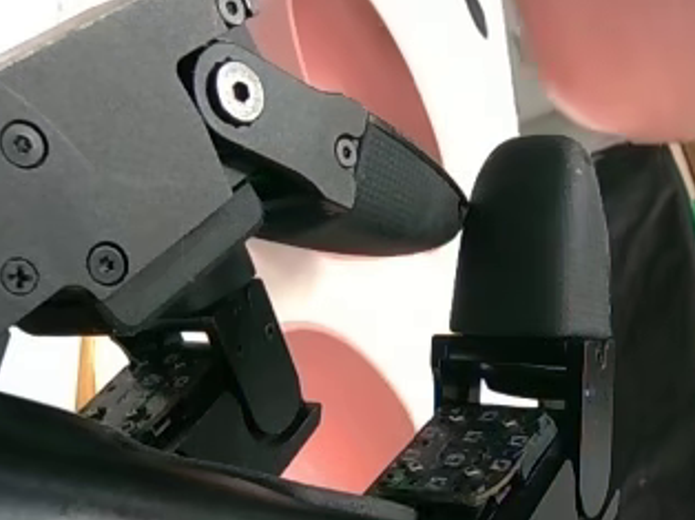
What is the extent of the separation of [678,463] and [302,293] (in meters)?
0.625

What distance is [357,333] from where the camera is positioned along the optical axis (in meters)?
0.411

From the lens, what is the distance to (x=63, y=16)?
0.307 m

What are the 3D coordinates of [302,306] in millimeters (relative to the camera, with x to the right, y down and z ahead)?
(-18, 20, 375)

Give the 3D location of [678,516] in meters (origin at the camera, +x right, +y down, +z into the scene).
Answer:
(0.330, 0.256, 0.819)

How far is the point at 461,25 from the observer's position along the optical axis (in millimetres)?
760

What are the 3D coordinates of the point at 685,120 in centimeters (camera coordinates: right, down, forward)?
(11.8, -4.9, 29.8)

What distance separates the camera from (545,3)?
0.298m

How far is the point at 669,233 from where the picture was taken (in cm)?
105.8

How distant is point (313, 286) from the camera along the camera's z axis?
0.390 meters

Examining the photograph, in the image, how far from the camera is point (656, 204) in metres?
1.087

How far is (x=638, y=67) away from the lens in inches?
11.42

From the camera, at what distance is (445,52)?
697 mm
